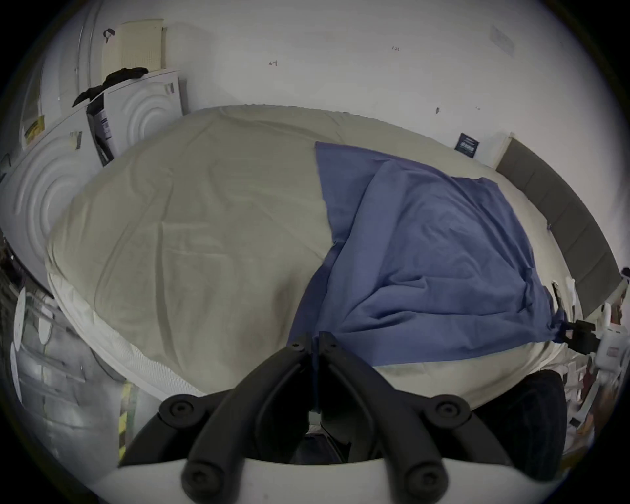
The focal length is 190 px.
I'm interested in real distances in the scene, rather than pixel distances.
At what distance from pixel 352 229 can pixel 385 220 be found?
0.046 metres

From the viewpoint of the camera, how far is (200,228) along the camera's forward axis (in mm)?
212

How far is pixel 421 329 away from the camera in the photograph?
0.494ft

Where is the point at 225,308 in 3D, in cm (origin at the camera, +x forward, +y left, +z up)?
(15.8, 8.4, -5.3)

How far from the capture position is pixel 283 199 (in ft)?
0.839

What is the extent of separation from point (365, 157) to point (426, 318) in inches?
13.51

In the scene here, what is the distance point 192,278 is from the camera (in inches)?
6.72

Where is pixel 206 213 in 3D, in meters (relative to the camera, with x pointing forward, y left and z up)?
(0.228, 0.151, 0.055)

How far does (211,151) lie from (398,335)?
1.584 ft

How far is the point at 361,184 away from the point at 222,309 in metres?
0.273

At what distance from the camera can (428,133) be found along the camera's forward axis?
2.831 feet

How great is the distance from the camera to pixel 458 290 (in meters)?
0.184

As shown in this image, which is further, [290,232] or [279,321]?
[290,232]

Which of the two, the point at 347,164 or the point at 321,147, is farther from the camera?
the point at 321,147

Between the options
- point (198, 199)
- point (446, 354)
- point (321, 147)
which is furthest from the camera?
point (321, 147)

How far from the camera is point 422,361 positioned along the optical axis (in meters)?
0.143

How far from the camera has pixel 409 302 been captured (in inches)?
6.77

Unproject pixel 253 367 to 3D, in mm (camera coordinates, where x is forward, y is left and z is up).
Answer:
(132, 52, -96)

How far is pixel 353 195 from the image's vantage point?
274 millimetres

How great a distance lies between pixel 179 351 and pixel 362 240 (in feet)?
0.721

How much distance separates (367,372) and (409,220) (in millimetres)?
233

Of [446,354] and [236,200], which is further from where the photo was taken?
[236,200]

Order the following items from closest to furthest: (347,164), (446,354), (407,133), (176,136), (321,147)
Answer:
(446,354) < (347,164) < (321,147) < (176,136) < (407,133)
